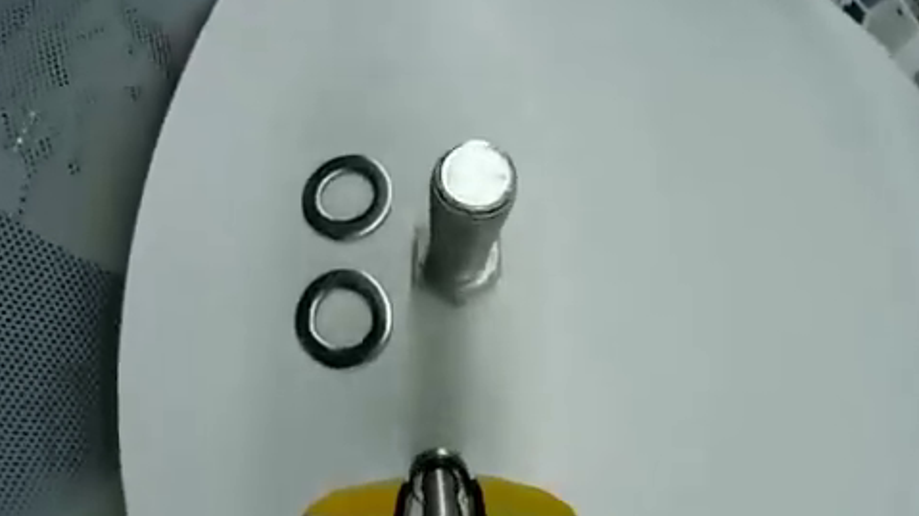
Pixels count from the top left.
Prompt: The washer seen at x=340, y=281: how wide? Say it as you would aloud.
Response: Thirty-five millimetres

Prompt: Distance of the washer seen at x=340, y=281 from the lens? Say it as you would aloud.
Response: One hundred forty-nine millimetres

